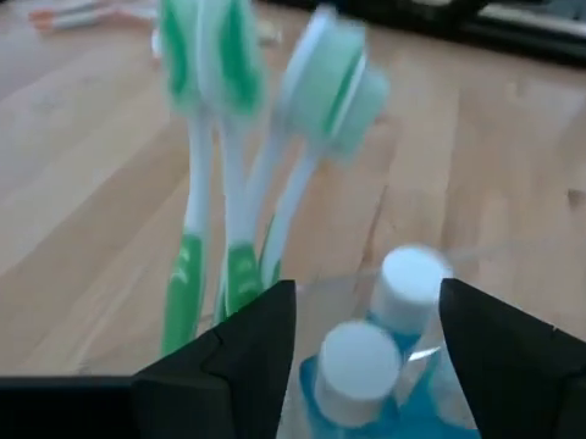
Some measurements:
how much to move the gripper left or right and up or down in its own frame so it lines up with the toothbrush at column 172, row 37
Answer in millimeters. 48 mm to the left and 65 mm up
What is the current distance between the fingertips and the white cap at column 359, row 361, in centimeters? 2.0 cm
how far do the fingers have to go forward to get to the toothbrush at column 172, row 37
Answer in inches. 0.4 in
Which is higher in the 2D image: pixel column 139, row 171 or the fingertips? pixel column 139, row 171
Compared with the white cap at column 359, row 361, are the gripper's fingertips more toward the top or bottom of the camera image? top
